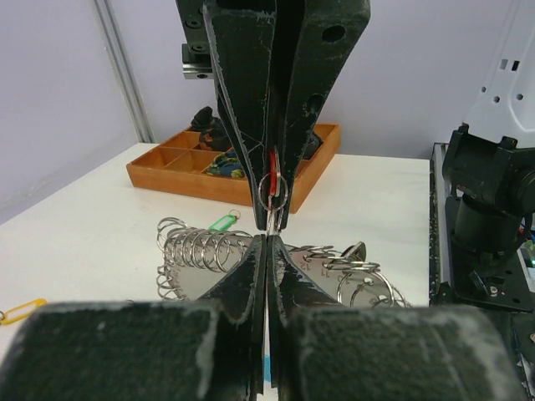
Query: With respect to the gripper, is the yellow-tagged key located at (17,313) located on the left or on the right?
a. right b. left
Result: b
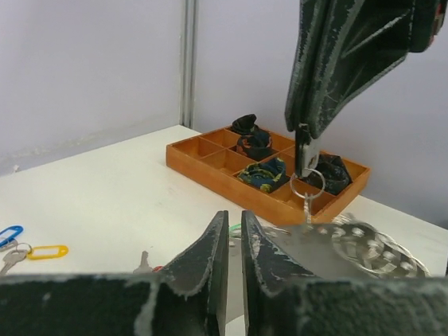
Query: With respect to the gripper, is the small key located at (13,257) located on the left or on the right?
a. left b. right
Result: a
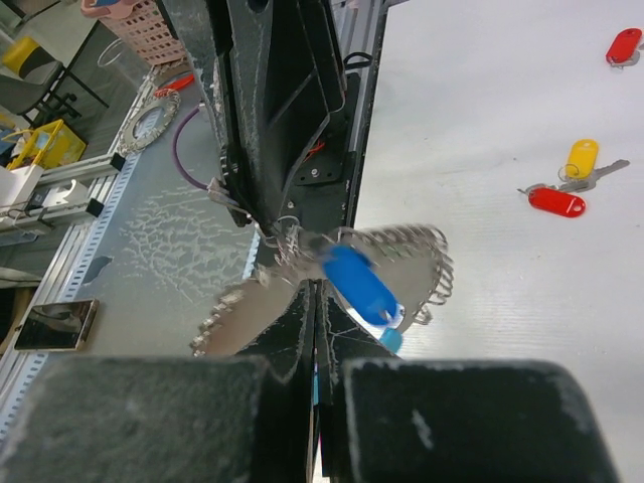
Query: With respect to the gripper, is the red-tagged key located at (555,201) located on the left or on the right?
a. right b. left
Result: a
